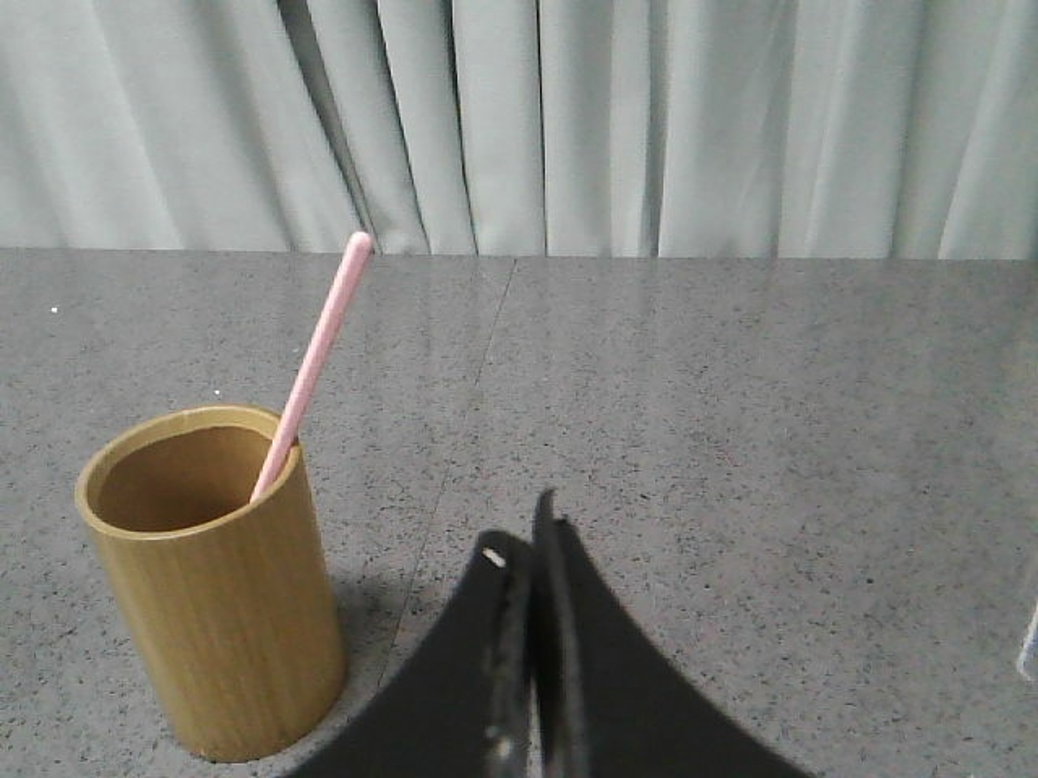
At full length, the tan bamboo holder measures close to 149 millimetres.
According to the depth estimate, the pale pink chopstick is 302 millimetres from the camera.
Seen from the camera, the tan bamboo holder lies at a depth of 294 millimetres.
